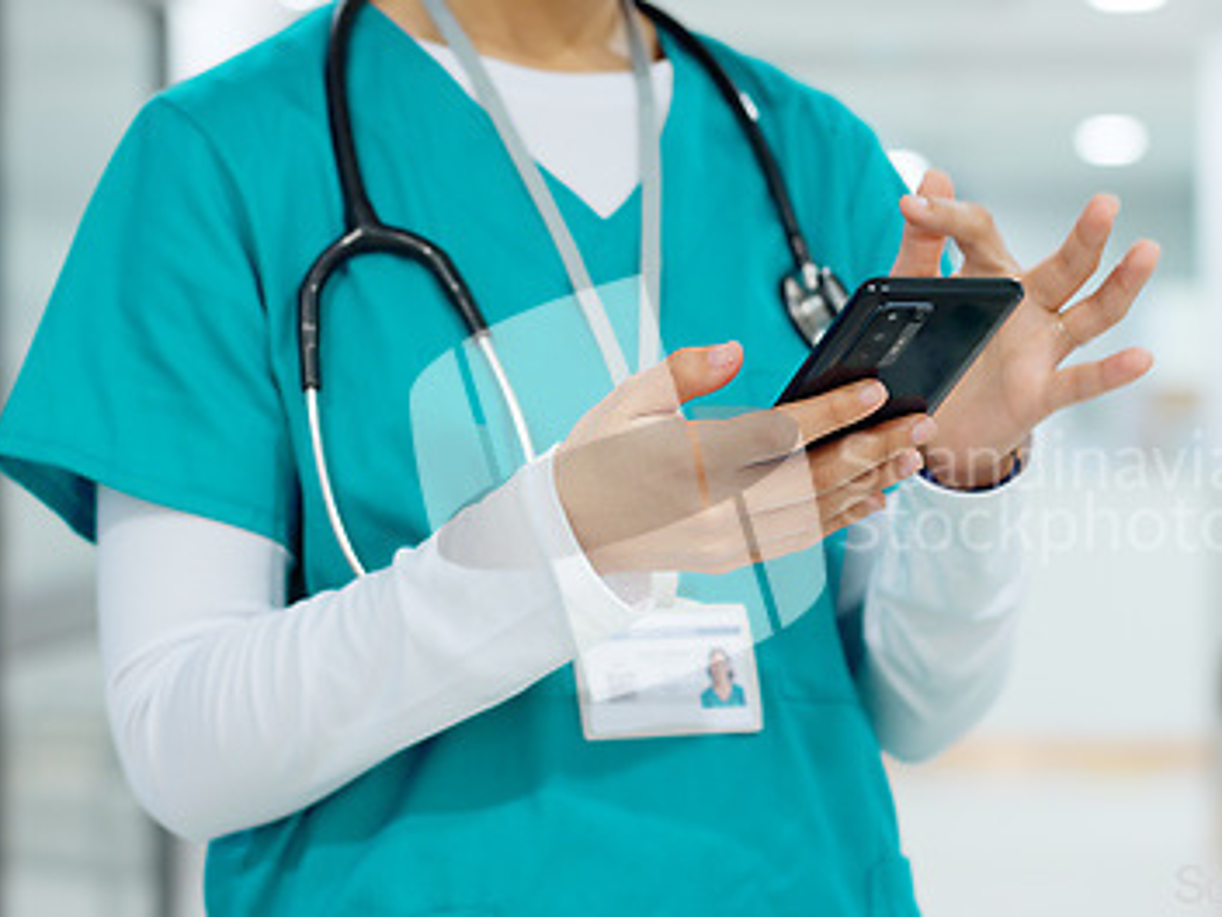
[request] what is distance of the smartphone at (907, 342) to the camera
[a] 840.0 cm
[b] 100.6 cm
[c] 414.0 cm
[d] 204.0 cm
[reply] [b]
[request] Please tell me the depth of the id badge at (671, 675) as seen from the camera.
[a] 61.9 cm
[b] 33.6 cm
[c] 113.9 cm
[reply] [c]
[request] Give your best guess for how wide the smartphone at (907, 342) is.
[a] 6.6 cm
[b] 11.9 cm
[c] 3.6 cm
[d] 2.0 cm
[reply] [a]
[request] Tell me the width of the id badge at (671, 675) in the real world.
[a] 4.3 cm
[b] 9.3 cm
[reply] [b]
